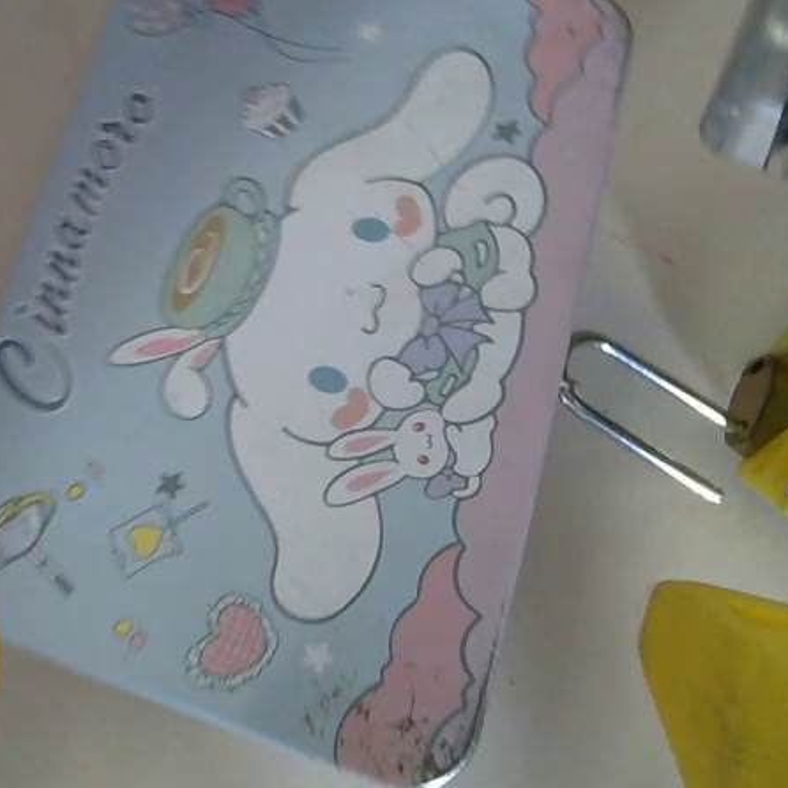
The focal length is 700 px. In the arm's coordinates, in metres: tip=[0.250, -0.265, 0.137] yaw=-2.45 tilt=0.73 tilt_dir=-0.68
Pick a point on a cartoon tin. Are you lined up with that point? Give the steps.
Cartoon tin: pixel (269, 364)
Spot straight below the gripper: (358, 599)
Error right in the picture ≈ -0.018 m
Error up in the picture ≈ 0.049 m
Picture right, in the arm's axes = (cos(yaw), sin(yaw)) = (cos(-2.45), sin(-2.45)) = (-0.770, -0.638)
Picture up, in the arm's axes = (-sin(yaw), cos(yaw)) = (0.638, -0.770)
Move = error right · picture right + error up · picture up = -0.018 · (-0.770, -0.638) + 0.049 · (0.638, -0.770) = (0.045, -0.026) m
Goal = tip + move = (0.250, -0.265) + (0.045, -0.026) = (0.295, -0.291) m
Length of the move = √(0.045² + (-0.026)²) = 0.052 m
Lined up (within 0.02 m)? 0.052 ≥ 0.02, so no
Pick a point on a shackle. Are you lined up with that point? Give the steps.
Shackle: pixel (640, 417)
Spot straight below the gripper: (358, 599)
Error right in the picture ≈ 0.077 m
Error up in the picture ≈ 0.047 m
Picture right, in the arm's axes = (cos(yaw), sin(yaw)) = (cos(-2.45), sin(-2.45)) = (-0.770, -0.638)
Picture up, in the arm's axes = (-sin(yaw), cos(yaw)) = (0.638, -0.770)
Move = error right · picture right + error up · picture up = 0.077 · (-0.770, -0.638) + 0.047 · (0.638, -0.770) = (-0.029, -0.085) m
Goal = tip + move = (0.250, -0.265) + (-0.029, -0.085) = (0.221, -0.350) m
Length of the move = √((-0.029)² + (-0.085)²) = 0.090 m
Lined up (within 0.02 m)? 0.090 ≥ 0.02, so no
